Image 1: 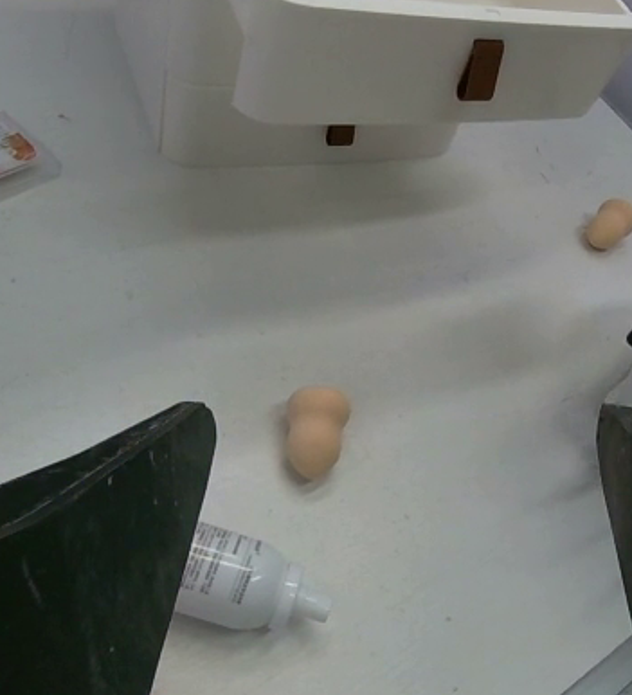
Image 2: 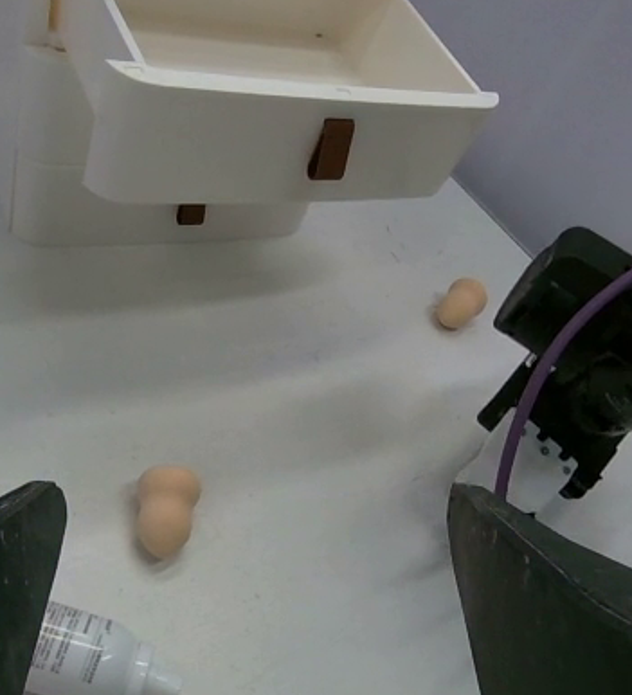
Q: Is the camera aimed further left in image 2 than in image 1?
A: no
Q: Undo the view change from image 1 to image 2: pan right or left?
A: left
